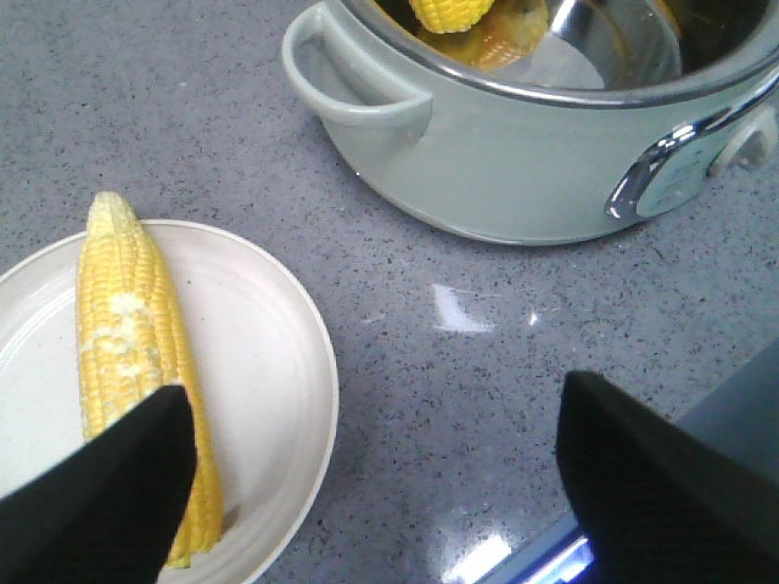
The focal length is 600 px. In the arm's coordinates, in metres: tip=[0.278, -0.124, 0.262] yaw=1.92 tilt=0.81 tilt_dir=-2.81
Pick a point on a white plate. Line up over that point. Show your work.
White plate: pixel (261, 341)
Going straight down, the gripper lands at: (358, 492)
Gap right in the image ~ -0.053 m
Gap up in the image ~ 0.075 m
Image right, in the arm's axes = (cos(yaw), sin(yaw)) = (cos(1.92), sin(1.92)) = (-0.342, 0.940)
Image up, in the arm's axes = (-sin(yaw), cos(yaw)) = (-0.940, -0.342)
Move = gap right * image right + gap up * image up = -0.053 * (-0.342, 0.940) + 0.075 * (-0.940, -0.342) = (-0.052, -0.075) m
Target = tip + move = (0.278, -0.124) + (-0.052, -0.075) = (0.226, -0.199) m
Distance to move = sqrt((-0.052)**2 + (-0.075)**2) = 0.091 m
Lined up before moving (within 0.02 m)? 0.091 >= 0.02, so no
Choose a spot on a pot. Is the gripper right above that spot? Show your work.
Pot: pixel (586, 139)
Going straight down, the gripper lands at: (358, 492)
Gap right in the image ~ 0.091 m
Gap up in the image ~ 0.129 m
Image right, in the arm's axes = (cos(yaw), sin(yaw)) = (cos(1.92), sin(1.92)) = (-0.342, 0.940)
Image up, in the arm's axes = (-sin(yaw), cos(yaw)) = (-0.940, -0.342)
Move = gap right * image right + gap up * image up = 0.091 * (-0.342, 0.940) + 0.129 * (-0.940, -0.342) = (-0.152, 0.041) m
Target = tip + move = (0.278, -0.124) + (-0.152, 0.041) = (0.126, -0.083) m
Distance to move = sqrt((-0.152)**2 + 0.041**2) = 0.157 m
Lined up (within 0.02 m)? 0.157 >= 0.02, so no
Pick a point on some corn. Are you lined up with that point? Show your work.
Corn: pixel (134, 346)
Going straight down, the gripper lands at: (358, 492)
Gap right in the image ~ -0.102 m
Gap up in the image ~ 0.058 m
Image right, in the arm's axes = (cos(yaw), sin(yaw)) = (cos(1.92), sin(1.92)) = (-0.342, 0.940)
Image up, in the arm's axes = (-sin(yaw), cos(yaw)) = (-0.940, -0.342)
Move = gap right * image right + gap up * image up = -0.102 * (-0.342, 0.940) + 0.058 * (-0.940, -0.342) = (-0.020, -0.116) m
Target = tip + move = (0.278, -0.124) + (-0.020, -0.116) = (0.258, -0.240) m
Distance to move = sqrt((-0.020)**2 + (-0.116)**2) = 0.118 m
Lined up (within 0.02 m)? 0.118 >= 0.02, so no
